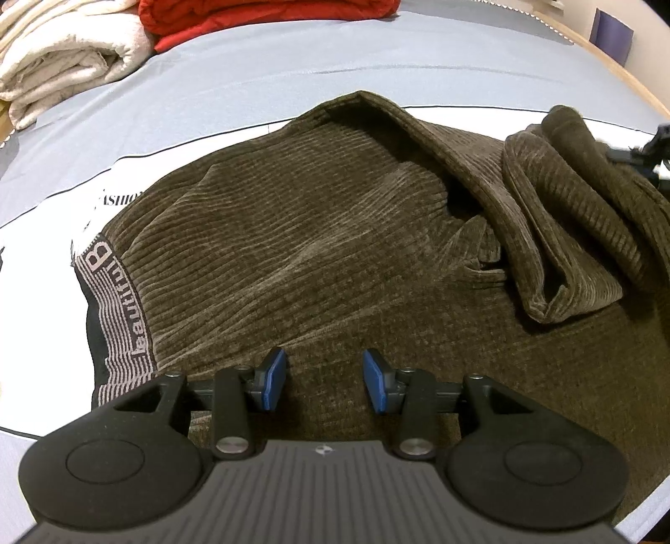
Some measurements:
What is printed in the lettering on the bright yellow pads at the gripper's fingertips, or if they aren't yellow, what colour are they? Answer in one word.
Blue

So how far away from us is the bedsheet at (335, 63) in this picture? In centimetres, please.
About 40.1 centimeters

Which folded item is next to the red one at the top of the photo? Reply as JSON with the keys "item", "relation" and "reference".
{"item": "white folded fabric", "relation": "next to", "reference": "red folded fabric"}

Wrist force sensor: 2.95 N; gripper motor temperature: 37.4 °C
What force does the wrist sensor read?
2.95 N

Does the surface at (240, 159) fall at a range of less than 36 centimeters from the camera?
Yes

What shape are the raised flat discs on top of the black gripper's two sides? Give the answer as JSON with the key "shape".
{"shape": "round"}

